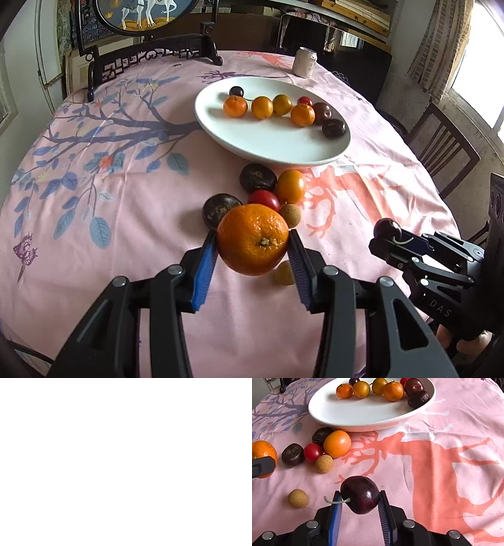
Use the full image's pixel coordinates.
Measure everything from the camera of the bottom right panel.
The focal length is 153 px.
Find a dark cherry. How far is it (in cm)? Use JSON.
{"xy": [360, 495], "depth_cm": 10.4}
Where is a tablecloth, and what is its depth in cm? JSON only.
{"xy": [462, 419], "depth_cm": 21.5}
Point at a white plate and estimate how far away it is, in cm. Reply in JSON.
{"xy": [338, 414], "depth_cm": 28.5}
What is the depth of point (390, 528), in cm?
7.5
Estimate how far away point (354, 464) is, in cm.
20.7
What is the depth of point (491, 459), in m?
0.151
